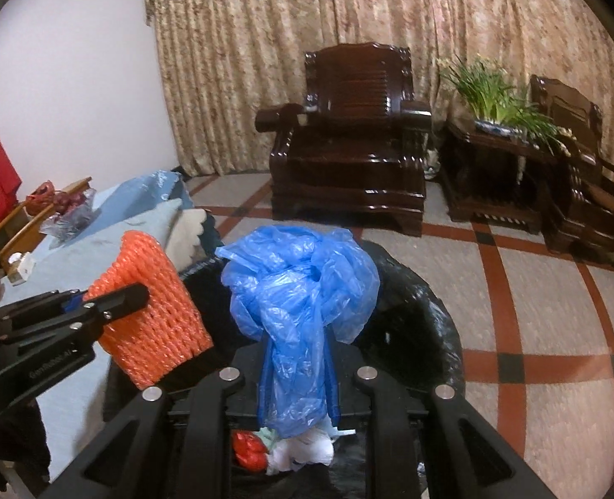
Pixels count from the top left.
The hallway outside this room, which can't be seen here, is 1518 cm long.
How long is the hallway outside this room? 1518 cm
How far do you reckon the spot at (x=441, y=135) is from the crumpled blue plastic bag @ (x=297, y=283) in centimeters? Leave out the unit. 178.1
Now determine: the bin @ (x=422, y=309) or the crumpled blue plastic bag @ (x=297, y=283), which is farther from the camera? bin
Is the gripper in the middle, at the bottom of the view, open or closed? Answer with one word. Closed
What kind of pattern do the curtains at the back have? The curtains have a floral-looking pattern on a beige background.
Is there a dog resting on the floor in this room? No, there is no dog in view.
